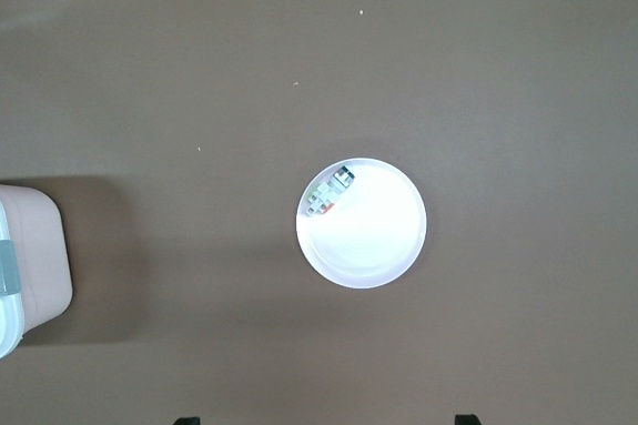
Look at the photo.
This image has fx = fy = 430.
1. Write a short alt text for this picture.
A small object rests at the edge of a round white plate on a brown surface, seen from above.
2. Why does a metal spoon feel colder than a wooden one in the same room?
Metal conducts heat away from your hand faster than wood does, so it feels colder even at the same temperature.
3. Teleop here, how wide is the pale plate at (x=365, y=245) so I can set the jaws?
approx. 7.3 in
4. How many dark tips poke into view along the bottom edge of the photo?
Two dark tips
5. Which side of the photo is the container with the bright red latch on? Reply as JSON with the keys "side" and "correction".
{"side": "left", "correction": "The latch is blue-green, not bright red."}
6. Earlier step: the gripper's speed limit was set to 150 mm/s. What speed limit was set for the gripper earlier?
The gripper's speed limit was set to 150 mm/s.
